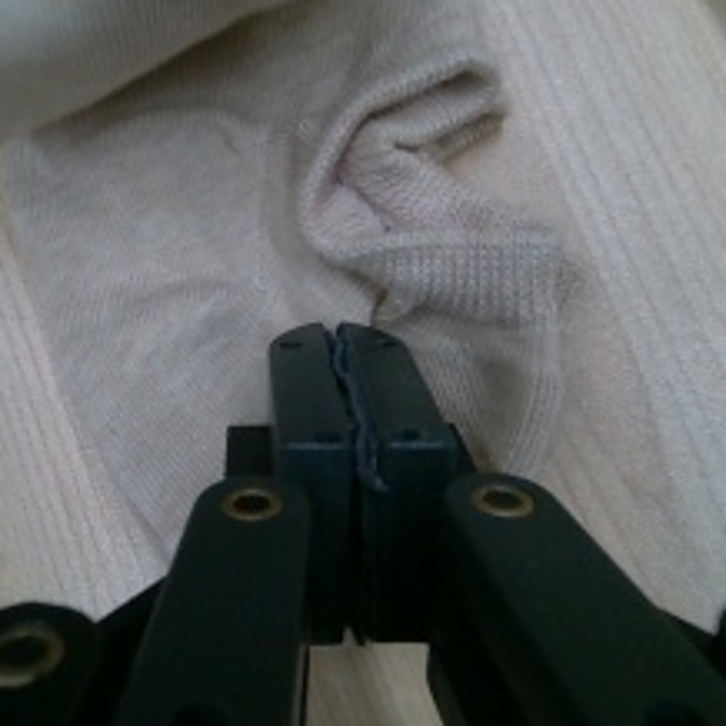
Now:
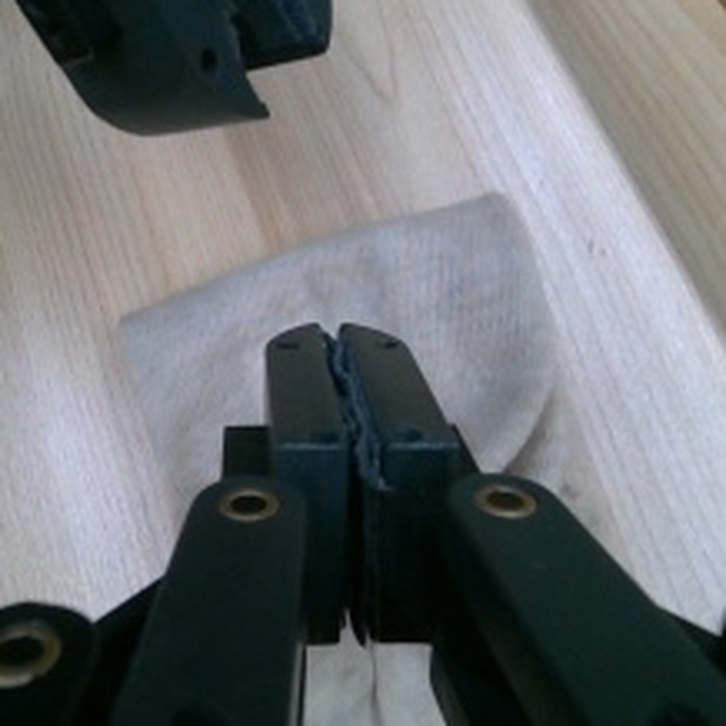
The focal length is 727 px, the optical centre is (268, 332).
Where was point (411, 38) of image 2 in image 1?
out of view
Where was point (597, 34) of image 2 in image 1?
out of view
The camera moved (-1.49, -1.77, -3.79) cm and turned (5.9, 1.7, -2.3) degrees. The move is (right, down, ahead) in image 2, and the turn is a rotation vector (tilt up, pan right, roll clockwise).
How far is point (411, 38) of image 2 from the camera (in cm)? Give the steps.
In image 1: out of view, so can't triangulate
Depth by eye ≈ 18.7 cm
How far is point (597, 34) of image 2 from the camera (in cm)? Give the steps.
In image 1: out of view, so can't triangulate
Depth by eye ≈ 18.3 cm
